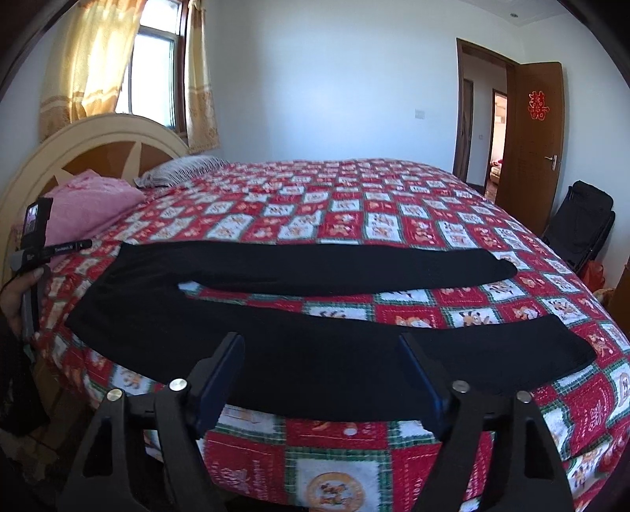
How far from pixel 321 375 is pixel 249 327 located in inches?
4.26

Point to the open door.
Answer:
[533,138]

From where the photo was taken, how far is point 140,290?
31.6 cm

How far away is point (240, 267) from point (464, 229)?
1.794 feet

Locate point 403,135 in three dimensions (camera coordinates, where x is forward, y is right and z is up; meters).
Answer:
(2.019, 0.858, 1.340)

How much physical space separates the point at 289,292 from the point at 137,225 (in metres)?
0.64

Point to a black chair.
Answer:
[582, 228]

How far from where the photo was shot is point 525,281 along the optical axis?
327 mm

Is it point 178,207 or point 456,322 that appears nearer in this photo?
point 456,322

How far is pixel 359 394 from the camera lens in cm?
21.1

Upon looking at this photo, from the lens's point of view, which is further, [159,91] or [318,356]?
[159,91]

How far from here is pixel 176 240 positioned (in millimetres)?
506

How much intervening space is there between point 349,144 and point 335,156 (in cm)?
18.7

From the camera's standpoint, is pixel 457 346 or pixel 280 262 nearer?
pixel 457 346

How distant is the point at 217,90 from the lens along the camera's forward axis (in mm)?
1856

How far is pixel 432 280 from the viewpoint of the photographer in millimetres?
361

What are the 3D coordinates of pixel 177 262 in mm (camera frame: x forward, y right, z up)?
(406, -265, 17)

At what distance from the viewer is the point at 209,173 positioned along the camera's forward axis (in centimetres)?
122.9

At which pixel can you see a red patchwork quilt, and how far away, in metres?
[354, 212], 0.595 metres

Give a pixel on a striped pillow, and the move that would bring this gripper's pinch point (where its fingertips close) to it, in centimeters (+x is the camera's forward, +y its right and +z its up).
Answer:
(177, 171), offset (100.1, -80.0, 60.4)

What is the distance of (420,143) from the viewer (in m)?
2.03
